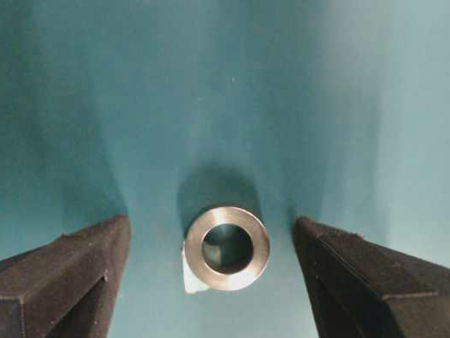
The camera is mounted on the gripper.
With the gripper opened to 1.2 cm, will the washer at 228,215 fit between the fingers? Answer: No
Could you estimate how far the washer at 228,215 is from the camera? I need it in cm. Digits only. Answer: 14.8
